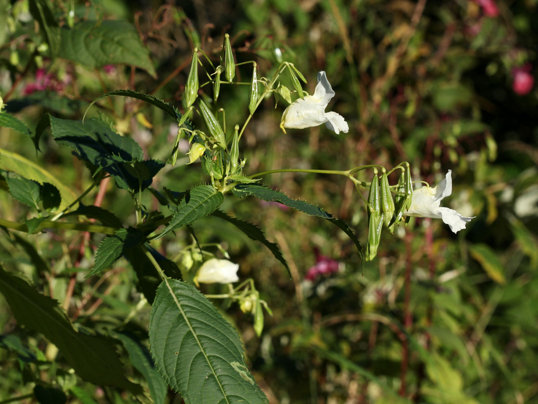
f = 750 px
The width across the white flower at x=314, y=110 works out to 2.5 cm.
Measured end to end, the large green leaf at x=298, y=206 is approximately 6.4 cm.
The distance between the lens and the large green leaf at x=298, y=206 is 34.4 cm.
